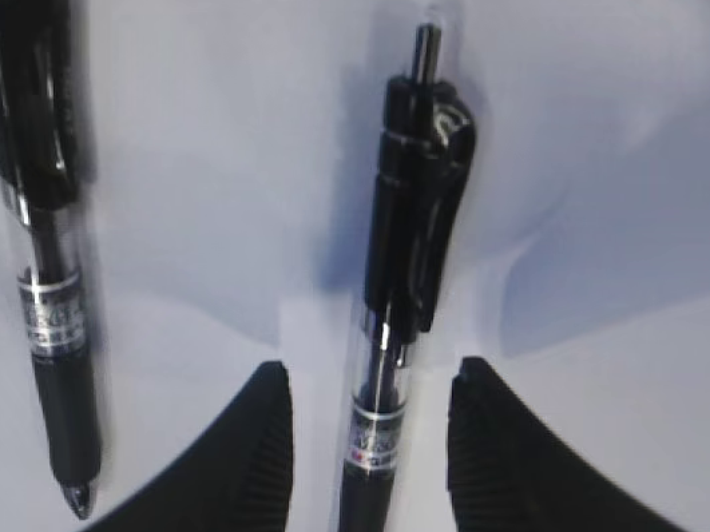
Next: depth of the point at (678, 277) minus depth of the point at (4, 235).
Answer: -1.1 inches.
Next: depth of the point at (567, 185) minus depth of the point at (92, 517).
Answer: -2.9 inches.
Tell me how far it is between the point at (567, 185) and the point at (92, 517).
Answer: 6.2 inches.
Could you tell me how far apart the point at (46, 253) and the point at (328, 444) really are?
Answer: 2.9 inches.
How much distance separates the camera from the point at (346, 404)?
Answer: 5.8 inches.
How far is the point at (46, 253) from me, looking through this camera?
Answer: 5.3 inches.
